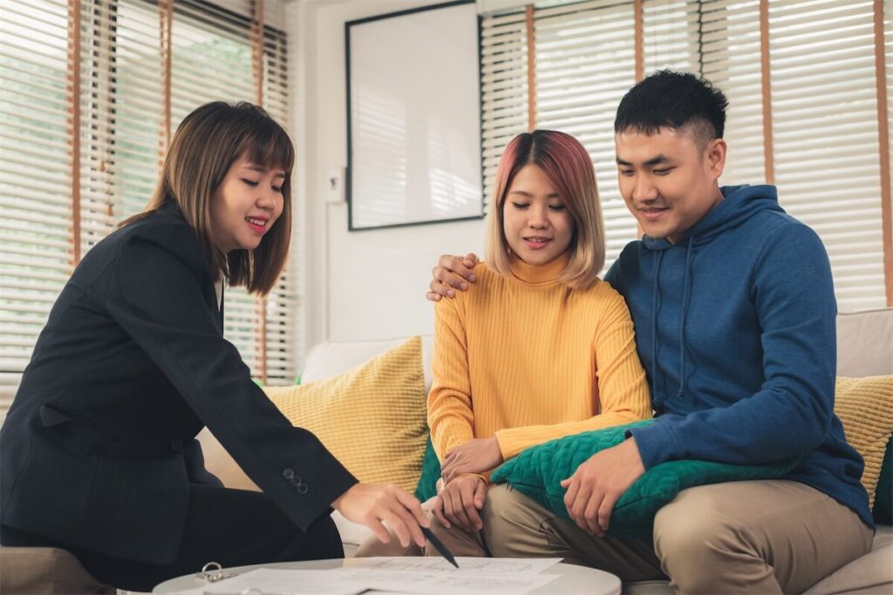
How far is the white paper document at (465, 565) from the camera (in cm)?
136.5
